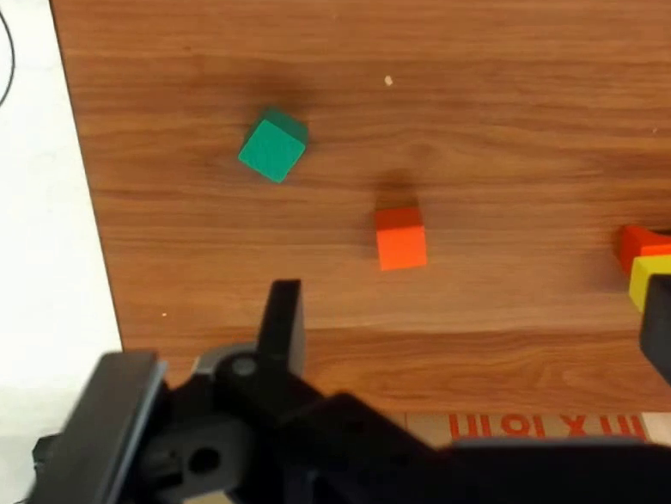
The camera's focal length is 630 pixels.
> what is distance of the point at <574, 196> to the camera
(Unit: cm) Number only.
39.9
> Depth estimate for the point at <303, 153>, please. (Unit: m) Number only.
0.390
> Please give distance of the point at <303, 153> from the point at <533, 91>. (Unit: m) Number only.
0.143
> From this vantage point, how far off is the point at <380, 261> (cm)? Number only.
43.0
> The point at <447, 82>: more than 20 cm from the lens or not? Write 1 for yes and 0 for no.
1
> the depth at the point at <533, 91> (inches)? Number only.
14.4
